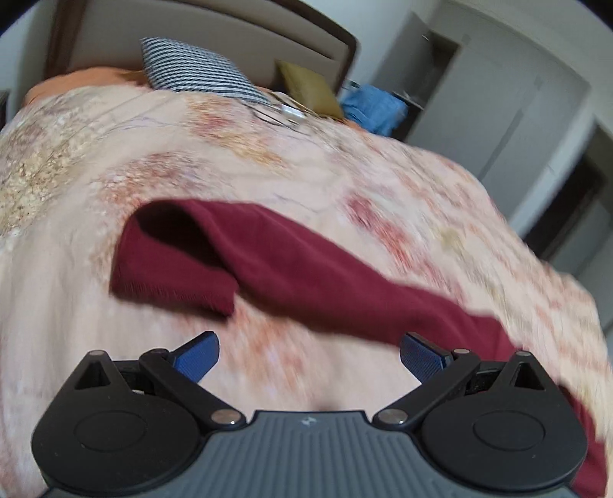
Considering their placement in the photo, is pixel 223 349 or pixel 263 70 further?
pixel 263 70

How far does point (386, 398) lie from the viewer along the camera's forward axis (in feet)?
0.633

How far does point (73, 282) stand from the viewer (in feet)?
0.463

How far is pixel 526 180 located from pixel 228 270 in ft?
9.454

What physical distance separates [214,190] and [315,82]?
144.7 cm

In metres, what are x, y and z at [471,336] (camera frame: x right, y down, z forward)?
(0.174, 0.076, 0.268)

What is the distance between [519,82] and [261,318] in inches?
120.66

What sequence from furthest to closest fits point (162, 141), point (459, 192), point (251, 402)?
point (459, 192) > point (162, 141) > point (251, 402)

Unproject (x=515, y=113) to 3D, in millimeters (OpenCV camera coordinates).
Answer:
(1909, -1423, 1853)

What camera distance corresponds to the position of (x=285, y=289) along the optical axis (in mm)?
214

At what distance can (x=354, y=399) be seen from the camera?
0.184 m

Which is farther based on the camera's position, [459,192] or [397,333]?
[459,192]

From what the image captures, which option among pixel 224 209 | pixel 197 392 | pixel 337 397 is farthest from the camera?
pixel 224 209

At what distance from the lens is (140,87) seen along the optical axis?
383 millimetres

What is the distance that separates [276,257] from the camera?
8.91 inches

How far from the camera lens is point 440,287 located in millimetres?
375

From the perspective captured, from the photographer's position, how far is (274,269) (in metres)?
0.220

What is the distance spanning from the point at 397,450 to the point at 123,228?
0.654 feet

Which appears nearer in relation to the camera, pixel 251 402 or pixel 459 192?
pixel 251 402

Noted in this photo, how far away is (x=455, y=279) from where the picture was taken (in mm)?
419

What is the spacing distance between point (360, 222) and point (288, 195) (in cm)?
12.3

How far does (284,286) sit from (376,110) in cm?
246.2

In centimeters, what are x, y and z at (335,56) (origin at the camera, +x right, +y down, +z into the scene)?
(15.3, -135.4, 146.5)
